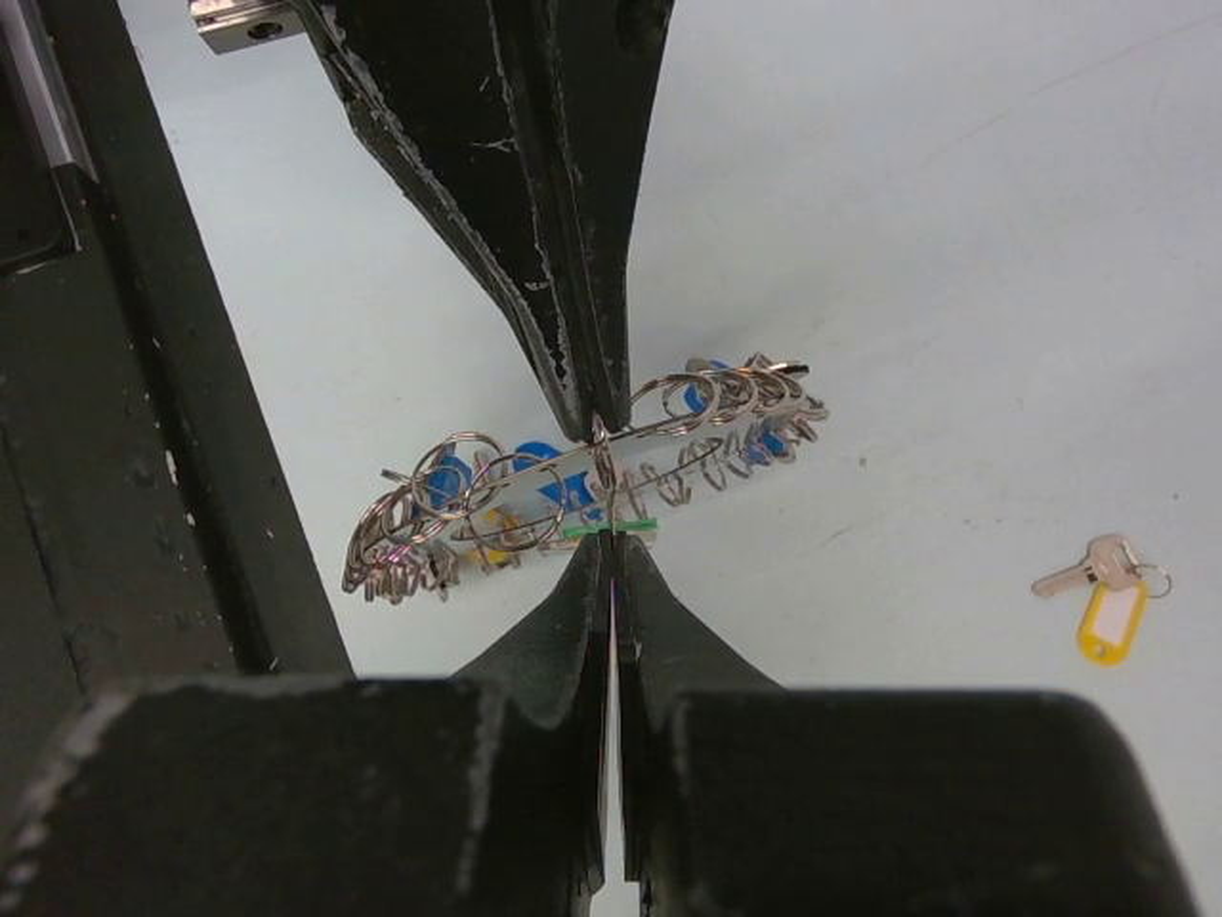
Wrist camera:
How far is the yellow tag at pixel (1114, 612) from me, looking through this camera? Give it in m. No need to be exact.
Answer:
0.35m.
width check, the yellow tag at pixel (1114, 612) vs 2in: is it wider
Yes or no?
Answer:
No.
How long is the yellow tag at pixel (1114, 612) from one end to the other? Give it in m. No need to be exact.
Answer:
0.04m.
